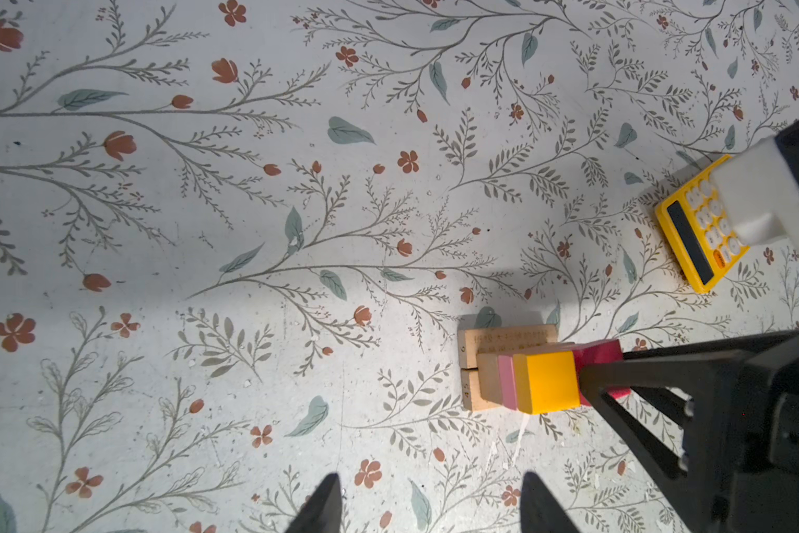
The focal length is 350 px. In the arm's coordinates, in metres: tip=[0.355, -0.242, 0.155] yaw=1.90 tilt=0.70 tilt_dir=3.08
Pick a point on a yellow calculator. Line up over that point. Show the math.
Yellow calculator: pixel (706, 243)
Where the gripper would land: (358, 417)
Offset right in the image ≈ 0.309 m
Offset up in the image ≈ 0.131 m
Image right, in the arm's axes = (cos(yaw), sin(yaw)) = (cos(1.90), sin(1.90)) = (-0.323, 0.946)
Image up, in the arm's axes = (-sin(yaw), cos(yaw)) = (-0.946, -0.323)
Move = offset right · image right + offset up · image up = 0.309 · (-0.323, 0.946) + 0.131 · (-0.946, -0.323) = (-0.224, 0.250) m
Target = tip + move = (0.355, -0.242) + (-0.224, 0.250) = (0.131, 0.008) m
Distance to move = √((-0.224)² + 0.250²) = 0.336 m
Lined up before the move (within 0.02 m)? 0.336 ≥ 0.02, so no
